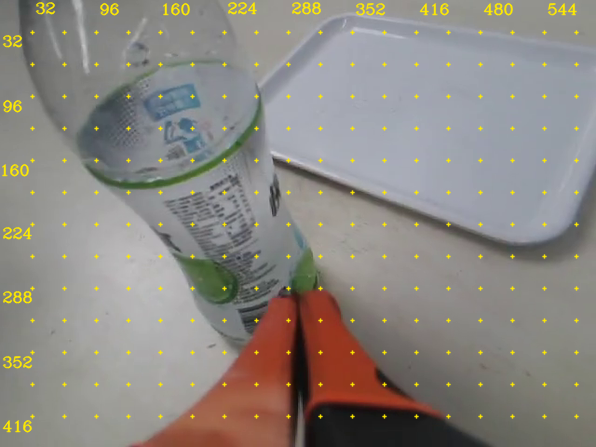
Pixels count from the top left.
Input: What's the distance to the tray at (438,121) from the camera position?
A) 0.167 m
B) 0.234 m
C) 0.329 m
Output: C
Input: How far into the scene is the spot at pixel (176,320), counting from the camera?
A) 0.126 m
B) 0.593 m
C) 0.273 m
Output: C
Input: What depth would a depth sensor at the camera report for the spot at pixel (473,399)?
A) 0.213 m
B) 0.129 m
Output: A
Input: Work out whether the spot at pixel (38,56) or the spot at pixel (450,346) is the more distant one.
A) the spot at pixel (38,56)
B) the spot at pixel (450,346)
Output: B
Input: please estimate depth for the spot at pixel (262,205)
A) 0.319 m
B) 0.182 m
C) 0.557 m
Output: B
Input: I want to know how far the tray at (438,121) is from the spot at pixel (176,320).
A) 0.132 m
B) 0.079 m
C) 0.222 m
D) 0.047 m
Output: C
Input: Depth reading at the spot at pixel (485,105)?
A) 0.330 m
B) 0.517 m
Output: A
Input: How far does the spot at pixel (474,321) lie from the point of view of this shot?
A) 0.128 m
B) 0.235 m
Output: B
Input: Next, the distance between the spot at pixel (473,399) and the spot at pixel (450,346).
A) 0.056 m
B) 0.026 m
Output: B
